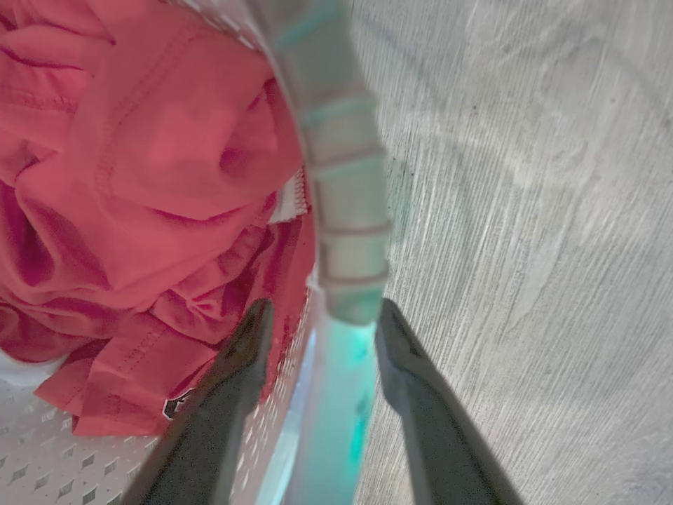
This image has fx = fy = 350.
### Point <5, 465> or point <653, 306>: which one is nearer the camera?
Point <5, 465> is the nearer one.

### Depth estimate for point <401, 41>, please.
Somewhere near 173 mm.

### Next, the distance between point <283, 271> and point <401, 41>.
The distance is about 131 mm.

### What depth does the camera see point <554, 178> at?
188 mm or so.

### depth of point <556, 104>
It's roughly 177 mm from the lens.

